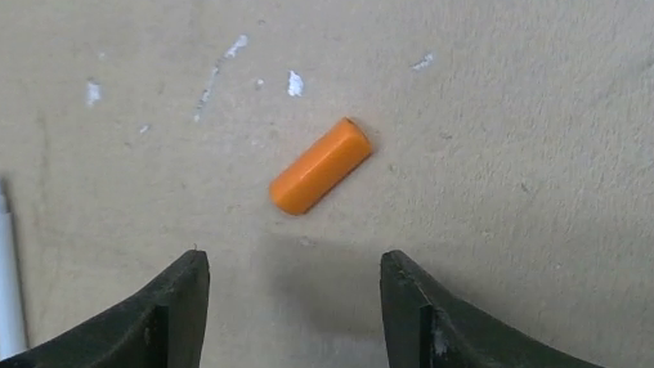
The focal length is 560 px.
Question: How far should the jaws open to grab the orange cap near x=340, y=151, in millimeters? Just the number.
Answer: 12

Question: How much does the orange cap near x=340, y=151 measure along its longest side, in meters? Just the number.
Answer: 0.032

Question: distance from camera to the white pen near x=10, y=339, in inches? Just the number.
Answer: 8.1

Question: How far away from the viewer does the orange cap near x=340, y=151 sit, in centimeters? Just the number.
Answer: 15.1

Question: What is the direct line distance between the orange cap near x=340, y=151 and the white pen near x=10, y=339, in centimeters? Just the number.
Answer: 14.6

